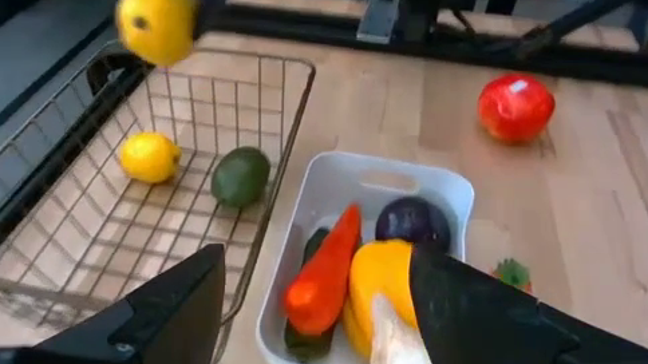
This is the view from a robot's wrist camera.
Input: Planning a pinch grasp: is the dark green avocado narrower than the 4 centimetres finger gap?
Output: no
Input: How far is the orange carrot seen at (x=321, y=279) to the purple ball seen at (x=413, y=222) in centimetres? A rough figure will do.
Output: 10
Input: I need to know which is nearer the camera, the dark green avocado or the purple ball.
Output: purple ball
